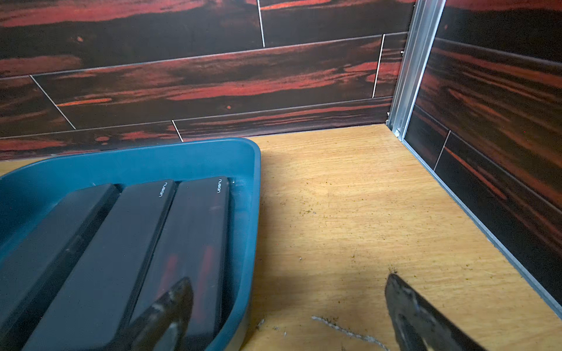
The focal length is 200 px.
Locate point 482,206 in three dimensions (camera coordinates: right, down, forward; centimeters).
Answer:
(28.3, 4.4, 27.8)

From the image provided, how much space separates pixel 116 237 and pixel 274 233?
177 mm

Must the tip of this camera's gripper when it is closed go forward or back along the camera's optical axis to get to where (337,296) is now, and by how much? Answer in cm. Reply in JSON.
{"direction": "forward", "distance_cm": 9.0}

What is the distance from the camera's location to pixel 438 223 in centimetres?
23.6

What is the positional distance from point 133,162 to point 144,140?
21.8 cm

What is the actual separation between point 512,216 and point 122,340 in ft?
1.238

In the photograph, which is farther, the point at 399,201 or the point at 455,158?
the point at 455,158

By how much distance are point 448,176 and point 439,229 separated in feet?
0.508

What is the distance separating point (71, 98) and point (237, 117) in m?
0.344

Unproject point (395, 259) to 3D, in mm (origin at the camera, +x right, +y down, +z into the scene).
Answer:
(117, 83, 206)

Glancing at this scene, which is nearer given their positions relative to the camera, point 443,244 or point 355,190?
point 443,244

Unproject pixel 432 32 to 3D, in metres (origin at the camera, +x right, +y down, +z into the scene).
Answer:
(0.258, -0.229, 0.339)

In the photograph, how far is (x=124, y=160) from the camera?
0.291 metres

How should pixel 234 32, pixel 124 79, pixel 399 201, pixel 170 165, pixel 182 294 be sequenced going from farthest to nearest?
pixel 124 79 > pixel 234 32 > pixel 170 165 > pixel 399 201 > pixel 182 294

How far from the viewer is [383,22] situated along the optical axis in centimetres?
35.9

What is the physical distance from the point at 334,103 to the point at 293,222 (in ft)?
0.973

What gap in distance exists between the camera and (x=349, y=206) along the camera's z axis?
0.266m

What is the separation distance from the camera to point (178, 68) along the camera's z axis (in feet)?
1.261

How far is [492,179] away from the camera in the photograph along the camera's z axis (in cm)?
26.3

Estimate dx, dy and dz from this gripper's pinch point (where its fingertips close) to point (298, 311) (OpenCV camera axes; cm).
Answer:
(0.9, 6.5, 8.4)

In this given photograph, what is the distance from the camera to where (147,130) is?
458mm

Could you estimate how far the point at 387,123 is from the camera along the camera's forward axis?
18.05 inches

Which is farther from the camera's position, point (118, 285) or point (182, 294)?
point (118, 285)

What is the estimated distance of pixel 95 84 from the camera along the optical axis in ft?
1.301

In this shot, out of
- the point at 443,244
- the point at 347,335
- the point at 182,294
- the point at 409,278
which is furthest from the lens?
the point at 443,244

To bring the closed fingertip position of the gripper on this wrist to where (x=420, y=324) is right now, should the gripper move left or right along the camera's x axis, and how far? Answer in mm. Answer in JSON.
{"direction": "right", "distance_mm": 47}

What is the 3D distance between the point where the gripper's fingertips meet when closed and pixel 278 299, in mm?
110
